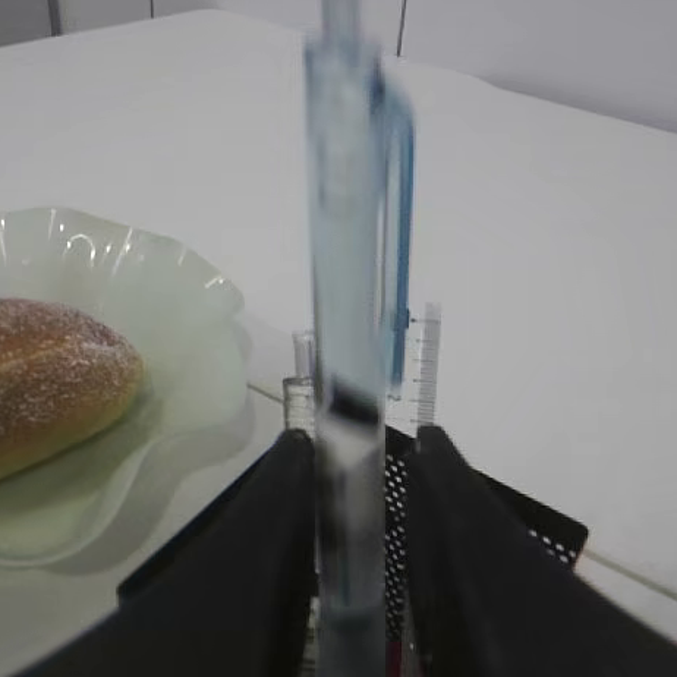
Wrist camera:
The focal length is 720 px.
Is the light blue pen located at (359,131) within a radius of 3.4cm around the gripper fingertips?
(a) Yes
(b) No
b
